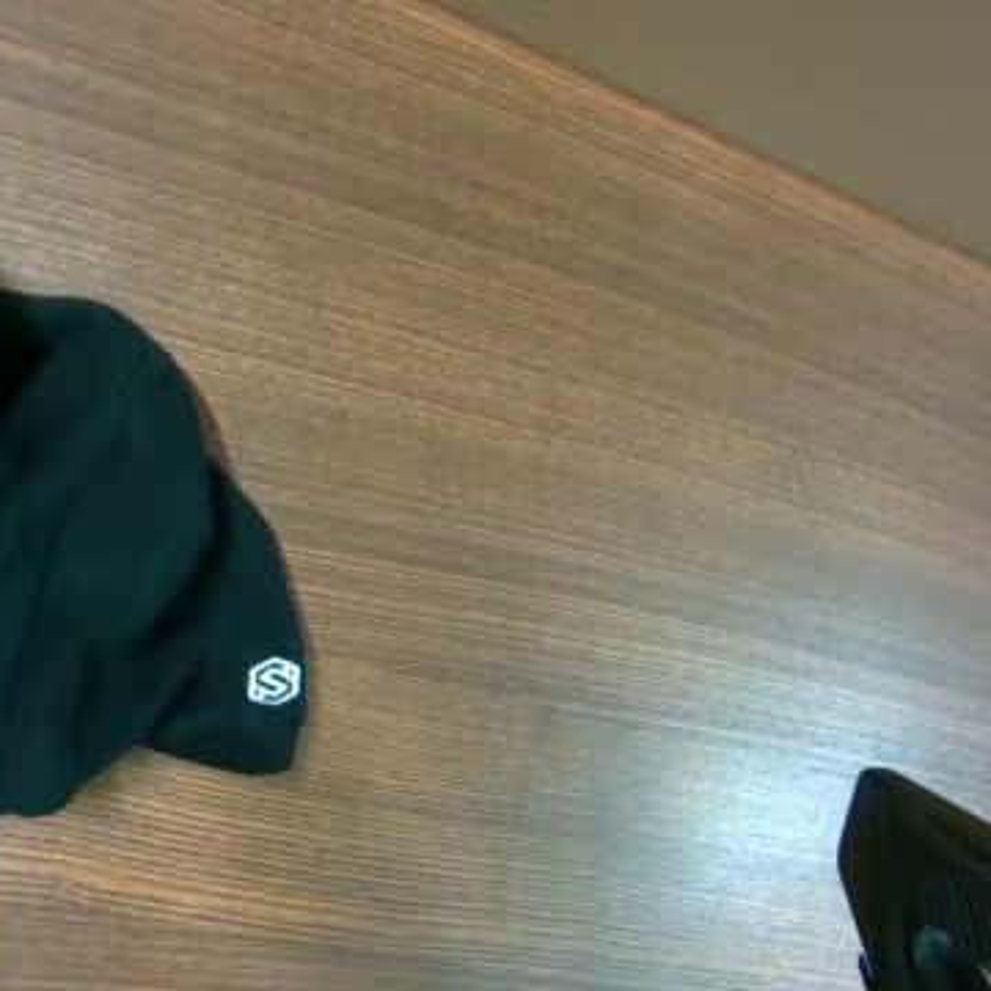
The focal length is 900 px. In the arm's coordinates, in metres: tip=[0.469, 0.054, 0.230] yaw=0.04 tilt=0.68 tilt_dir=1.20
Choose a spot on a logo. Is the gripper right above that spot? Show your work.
Logo: at (273, 675)
Going straight down, the gripper lands at: (211, 689)
Offset right in the picture ≈ 0.021 m
Offset up in the picture ≈ 0.004 m
Picture right, in the arm's axes = (cos(yaw), sin(yaw)) = (cos(0.04), sin(0.04)) = (0.999, 0.040)
Picture up, in the arm's axes = (-sin(yaw), cos(yaw)) = (-0.040, 0.999)
Move = offset right × picture right + offset up × picture up = 0.021 × (0.999, 0.040) + 0.004 × (-0.040, 0.999) = (0.021, 0.005) m
Target = tip + move = (0.469, 0.054) + (0.021, 0.005) = (0.490, 0.059) m
Length of the move = √(0.021² + 0.005²) = 0.022 m
Lined up (within 0.02 m)? 0.022 ≥ 0.02, so no
